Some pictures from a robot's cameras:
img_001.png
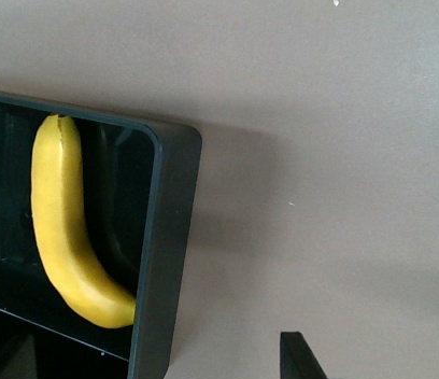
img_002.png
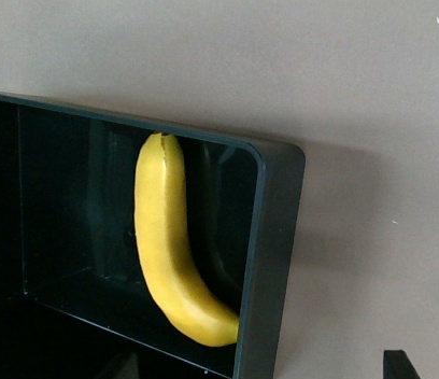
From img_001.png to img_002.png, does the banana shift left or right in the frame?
right
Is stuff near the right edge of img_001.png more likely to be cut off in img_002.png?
yes
